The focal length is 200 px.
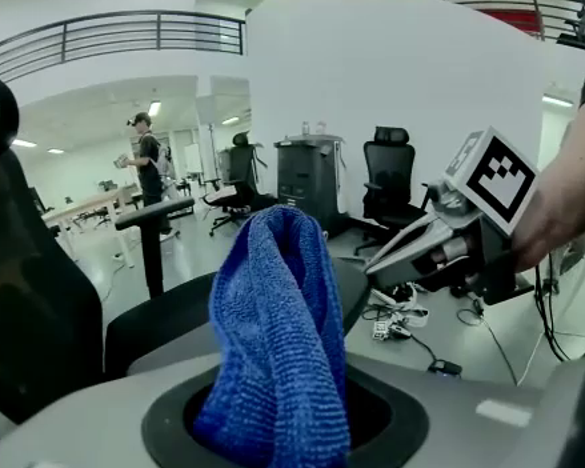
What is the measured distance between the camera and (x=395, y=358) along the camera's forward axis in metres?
0.896

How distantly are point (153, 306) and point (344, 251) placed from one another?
1731mm

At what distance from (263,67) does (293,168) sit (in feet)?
7.885

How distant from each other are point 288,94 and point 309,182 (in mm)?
1739

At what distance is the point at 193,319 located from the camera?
1.618 ft

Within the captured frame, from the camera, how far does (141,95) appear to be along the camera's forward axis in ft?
9.584

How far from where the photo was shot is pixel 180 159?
7193 millimetres

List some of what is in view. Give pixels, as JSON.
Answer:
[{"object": "blue cloth", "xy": [279, 346]}]

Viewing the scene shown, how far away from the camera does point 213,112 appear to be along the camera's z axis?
2500 millimetres

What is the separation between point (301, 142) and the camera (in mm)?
1737

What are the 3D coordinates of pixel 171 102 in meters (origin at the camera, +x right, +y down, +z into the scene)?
(-2.800, -3.191, 3.876)

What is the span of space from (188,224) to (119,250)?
42.16 inches

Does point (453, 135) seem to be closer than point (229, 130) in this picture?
Yes

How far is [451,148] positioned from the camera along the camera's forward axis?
4.837 ft

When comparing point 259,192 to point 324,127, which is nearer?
point 324,127

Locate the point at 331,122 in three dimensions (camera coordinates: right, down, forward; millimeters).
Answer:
(472, -1360, 2284)

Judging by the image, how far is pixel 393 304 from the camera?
1.173 metres

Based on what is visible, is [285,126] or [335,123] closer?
[335,123]
